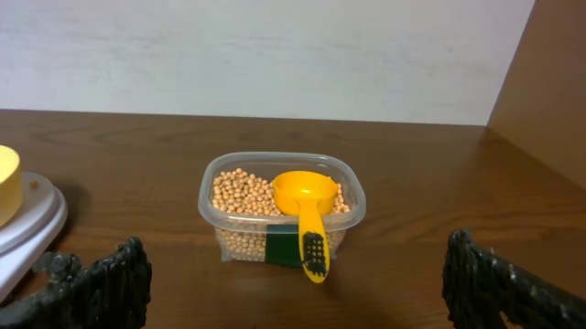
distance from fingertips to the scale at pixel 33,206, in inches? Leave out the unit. 13.0
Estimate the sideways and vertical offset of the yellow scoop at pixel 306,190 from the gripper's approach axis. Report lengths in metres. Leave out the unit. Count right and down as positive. (0.016, 0.087)
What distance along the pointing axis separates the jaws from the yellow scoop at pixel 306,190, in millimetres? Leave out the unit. 205
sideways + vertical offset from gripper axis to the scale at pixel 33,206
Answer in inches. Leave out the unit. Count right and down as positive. (-10.3, 3.6)
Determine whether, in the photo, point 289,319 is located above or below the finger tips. below
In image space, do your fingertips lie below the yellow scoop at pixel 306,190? yes
